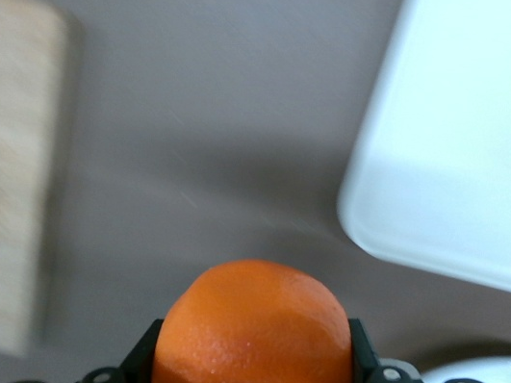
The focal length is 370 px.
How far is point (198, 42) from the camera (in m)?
0.225
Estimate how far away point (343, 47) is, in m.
0.225
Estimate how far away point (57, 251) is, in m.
0.263
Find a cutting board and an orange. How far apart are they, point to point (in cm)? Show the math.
Cutting board: at (24, 41), depth ≈ 21.3 cm
Orange: at (253, 344), depth ≈ 11.7 cm
Offset in the image plane ≈ 19.4 cm
Depth offset = 21.3 - 11.7 = 9.6 cm
Distance = √(offset in the image plane² + depth offset²) = √(19.4² + 9.6²) = 21.6 cm
